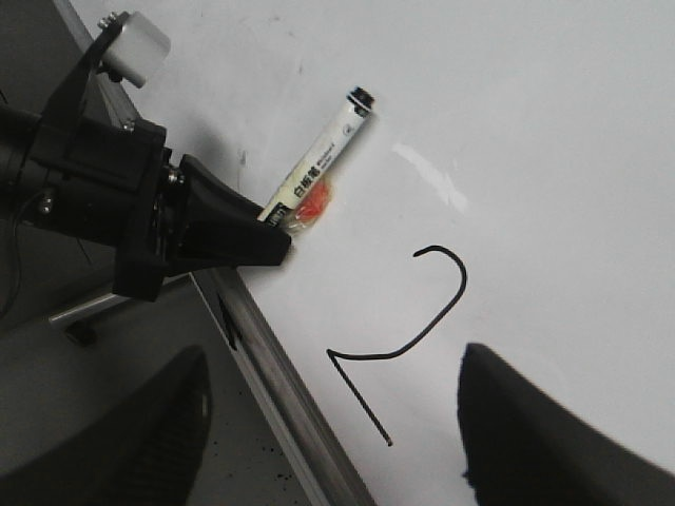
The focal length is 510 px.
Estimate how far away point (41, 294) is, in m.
1.26
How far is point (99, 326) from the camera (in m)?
1.32
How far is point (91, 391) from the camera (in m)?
1.23
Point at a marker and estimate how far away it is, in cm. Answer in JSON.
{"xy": [343, 127], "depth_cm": 29.8}
